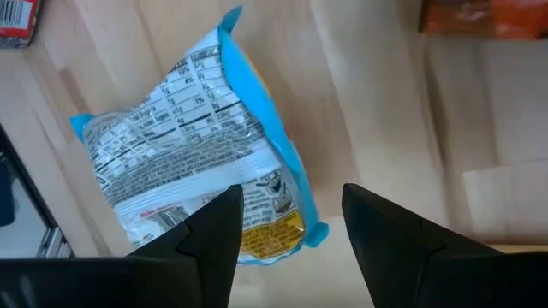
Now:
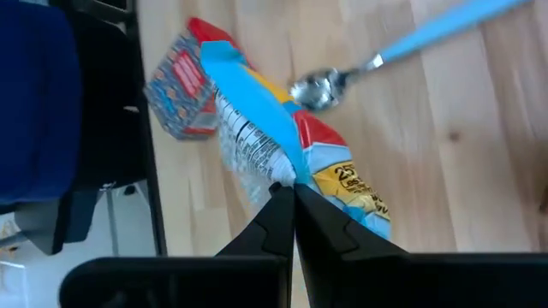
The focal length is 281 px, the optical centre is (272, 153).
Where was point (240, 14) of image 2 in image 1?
out of view
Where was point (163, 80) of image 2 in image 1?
out of view
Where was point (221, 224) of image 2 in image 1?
[87, 158]
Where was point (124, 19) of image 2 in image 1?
out of view
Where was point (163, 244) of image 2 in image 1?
[40, 197]
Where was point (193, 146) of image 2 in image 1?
[19, 63]
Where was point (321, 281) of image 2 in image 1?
on the gripper
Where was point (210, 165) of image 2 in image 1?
[49, 83]
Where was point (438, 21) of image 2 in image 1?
out of view
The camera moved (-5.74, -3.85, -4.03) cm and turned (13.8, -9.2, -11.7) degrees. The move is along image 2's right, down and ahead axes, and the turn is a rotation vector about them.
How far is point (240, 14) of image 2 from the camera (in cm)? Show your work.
Match in image 1: out of view, so can't triangulate
Depth ≈ 25.0 cm
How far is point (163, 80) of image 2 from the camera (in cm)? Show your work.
Match in image 1: out of view, so can't triangulate
Depth ≈ 23.8 cm
